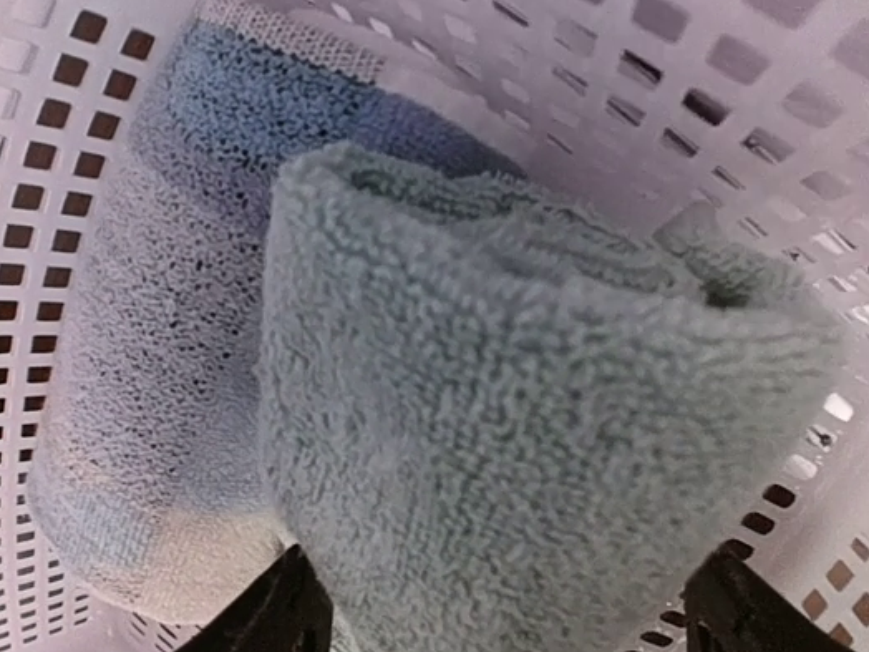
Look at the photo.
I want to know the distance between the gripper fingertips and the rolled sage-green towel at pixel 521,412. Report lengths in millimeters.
49 millimeters away.

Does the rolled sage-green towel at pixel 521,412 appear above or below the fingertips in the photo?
The rolled sage-green towel at pixel 521,412 appears above the fingertips in the photo.

